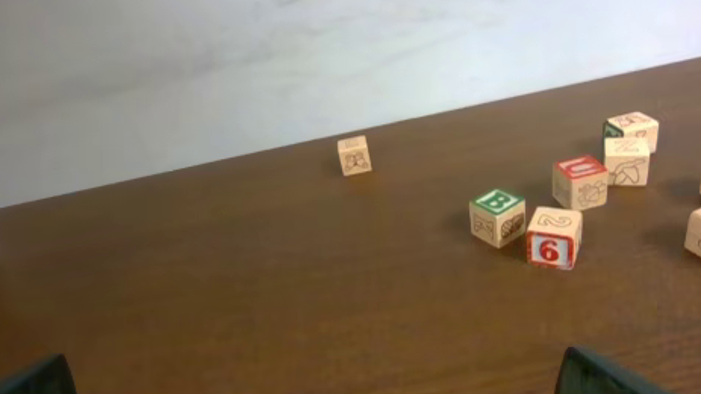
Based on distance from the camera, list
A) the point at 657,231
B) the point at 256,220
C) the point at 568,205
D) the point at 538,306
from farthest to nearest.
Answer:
the point at 256,220, the point at 568,205, the point at 657,231, the point at 538,306

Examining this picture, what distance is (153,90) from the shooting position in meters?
0.585

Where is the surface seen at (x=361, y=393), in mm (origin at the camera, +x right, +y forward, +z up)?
(6, 291, -116)

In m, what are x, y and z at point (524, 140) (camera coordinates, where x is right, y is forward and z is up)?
(0.178, 0.519, 0.058)

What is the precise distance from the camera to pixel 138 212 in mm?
553

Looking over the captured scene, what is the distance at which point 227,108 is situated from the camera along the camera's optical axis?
603mm

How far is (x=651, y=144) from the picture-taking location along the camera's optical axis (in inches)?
17.46

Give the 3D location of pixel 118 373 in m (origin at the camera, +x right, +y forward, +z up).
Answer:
(-0.166, 0.340, -0.127)

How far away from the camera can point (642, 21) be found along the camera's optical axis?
582 millimetres

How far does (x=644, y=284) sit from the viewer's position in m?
0.324

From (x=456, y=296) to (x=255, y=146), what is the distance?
14.62 inches

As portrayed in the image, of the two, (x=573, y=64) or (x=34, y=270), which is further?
(x=573, y=64)

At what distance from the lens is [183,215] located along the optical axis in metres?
0.524

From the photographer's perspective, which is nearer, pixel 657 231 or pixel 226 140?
pixel 657 231

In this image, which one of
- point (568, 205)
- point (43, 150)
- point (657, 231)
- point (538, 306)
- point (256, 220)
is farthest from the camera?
point (43, 150)

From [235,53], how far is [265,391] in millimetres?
401

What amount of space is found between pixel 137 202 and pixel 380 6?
0.365 metres

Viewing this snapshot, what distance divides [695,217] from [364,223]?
24.0 cm

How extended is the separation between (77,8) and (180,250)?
30.8 centimetres

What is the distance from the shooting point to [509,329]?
0.312m

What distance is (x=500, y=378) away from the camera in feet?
0.930

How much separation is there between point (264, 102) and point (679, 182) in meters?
0.429

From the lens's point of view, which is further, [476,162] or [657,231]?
[476,162]
